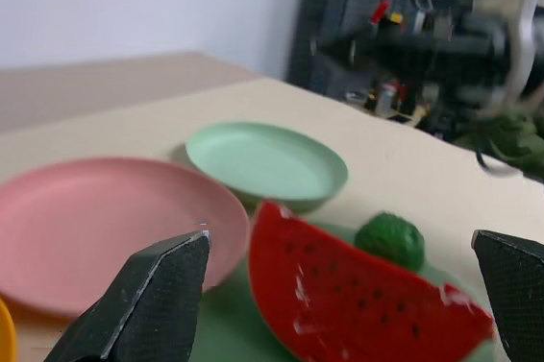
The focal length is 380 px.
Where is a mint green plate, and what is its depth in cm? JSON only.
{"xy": [264, 160], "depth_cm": 47.8}
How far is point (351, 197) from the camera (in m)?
0.453
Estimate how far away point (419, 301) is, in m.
0.209
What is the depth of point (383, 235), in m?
0.308
